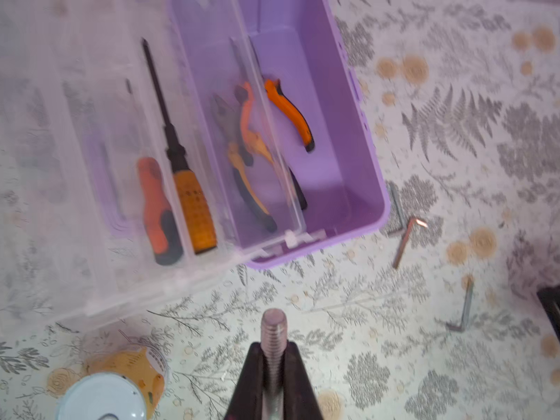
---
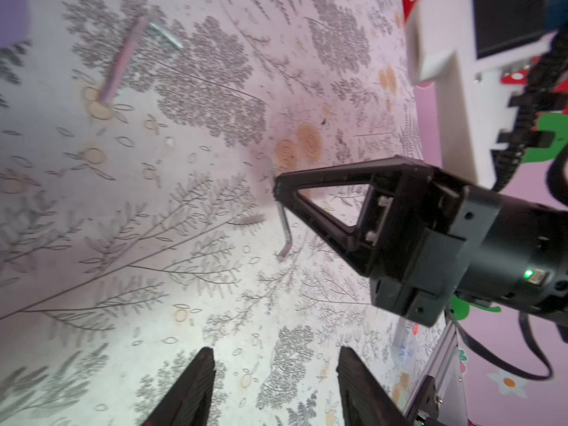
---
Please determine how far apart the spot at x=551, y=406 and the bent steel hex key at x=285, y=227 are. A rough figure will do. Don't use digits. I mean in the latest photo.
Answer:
Seventy-five centimetres
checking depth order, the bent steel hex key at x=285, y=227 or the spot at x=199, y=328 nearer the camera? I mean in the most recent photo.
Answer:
The spot at x=199, y=328
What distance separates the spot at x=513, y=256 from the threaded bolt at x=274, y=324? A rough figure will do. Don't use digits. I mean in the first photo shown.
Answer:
Forty-one centimetres
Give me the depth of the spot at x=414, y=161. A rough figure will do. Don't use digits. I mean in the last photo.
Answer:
Fourteen centimetres
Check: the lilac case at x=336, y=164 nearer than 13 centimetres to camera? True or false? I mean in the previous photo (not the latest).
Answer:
False
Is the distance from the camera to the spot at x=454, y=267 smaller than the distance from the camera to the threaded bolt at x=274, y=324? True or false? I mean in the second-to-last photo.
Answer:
False
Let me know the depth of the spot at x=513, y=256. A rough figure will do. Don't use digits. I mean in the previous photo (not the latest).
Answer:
Thirty-three centimetres
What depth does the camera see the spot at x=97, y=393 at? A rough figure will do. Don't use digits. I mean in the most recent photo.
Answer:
Eleven centimetres
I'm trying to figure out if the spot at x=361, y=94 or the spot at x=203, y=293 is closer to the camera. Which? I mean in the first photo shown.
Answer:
The spot at x=203, y=293
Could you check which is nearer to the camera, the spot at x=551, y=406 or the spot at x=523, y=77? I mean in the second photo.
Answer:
The spot at x=523, y=77
